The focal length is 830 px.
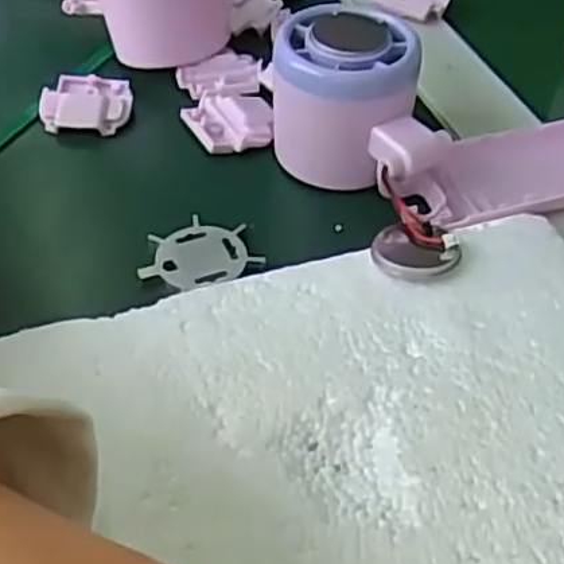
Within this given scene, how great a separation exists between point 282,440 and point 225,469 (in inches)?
0.72

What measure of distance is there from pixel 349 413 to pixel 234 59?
196 mm

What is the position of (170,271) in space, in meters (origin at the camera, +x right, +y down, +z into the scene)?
(-0.039, -0.004, 0.293)

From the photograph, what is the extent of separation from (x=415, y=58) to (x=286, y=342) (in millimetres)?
126

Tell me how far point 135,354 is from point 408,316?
0.284 ft

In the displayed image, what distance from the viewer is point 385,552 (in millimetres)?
215

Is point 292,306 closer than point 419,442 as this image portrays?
No

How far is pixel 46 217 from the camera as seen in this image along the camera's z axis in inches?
15.72

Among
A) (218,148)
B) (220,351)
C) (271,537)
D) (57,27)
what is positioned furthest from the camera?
(57,27)

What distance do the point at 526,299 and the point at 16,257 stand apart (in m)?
0.269

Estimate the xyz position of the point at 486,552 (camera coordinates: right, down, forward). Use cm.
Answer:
(5.3, 7.0, 21.3)

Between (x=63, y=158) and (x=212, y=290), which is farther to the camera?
(x=63, y=158)

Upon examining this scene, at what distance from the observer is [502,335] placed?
260mm

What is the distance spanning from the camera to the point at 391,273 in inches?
10.88

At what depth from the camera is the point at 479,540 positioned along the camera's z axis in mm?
216

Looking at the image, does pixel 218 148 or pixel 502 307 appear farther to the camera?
pixel 218 148

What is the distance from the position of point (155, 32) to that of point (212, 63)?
0.075 meters

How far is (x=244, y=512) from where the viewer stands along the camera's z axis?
0.721ft

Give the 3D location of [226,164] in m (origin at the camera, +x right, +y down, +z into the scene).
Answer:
(-0.024, -0.050, 0.354)

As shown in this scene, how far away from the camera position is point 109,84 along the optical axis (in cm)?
36.4

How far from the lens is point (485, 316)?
0.265 m

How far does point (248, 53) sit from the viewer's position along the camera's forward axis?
382mm

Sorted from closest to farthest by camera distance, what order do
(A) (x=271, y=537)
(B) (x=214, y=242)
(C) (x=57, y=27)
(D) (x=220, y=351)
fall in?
(A) (x=271, y=537)
(D) (x=220, y=351)
(B) (x=214, y=242)
(C) (x=57, y=27)
